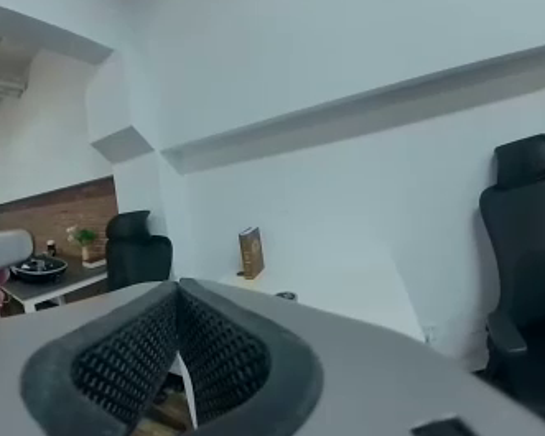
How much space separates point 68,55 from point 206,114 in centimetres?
92.4

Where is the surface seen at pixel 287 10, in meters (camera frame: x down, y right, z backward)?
(-0.933, 0.138, -0.937)

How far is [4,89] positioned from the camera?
1.491 metres

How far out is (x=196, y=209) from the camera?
4.603 feet

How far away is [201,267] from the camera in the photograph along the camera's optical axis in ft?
4.813

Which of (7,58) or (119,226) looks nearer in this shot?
(119,226)

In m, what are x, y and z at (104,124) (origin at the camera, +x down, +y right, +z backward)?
(-0.497, -0.908, -1.081)

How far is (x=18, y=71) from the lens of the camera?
159.7 cm

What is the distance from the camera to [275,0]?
0.934 meters

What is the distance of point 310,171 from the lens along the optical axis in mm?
1215

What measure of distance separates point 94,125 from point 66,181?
851 mm

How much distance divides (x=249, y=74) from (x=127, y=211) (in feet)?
3.423

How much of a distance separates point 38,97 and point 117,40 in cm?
157.7

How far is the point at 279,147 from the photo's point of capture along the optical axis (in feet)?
4.016

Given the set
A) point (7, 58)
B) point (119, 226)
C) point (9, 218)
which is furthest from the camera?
point (9, 218)

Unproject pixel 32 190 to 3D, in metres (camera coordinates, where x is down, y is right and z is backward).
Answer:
(-0.153, -2.392, -1.753)

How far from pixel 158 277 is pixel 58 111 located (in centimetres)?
180.1

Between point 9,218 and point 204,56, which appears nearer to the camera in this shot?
point 204,56

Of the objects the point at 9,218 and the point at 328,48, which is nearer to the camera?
the point at 328,48

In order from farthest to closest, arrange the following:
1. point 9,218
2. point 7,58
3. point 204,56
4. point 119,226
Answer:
1. point 9,218
2. point 7,58
3. point 119,226
4. point 204,56

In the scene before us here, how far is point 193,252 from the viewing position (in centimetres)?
144.0

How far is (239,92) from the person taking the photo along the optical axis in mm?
1065

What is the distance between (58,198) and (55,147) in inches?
21.00
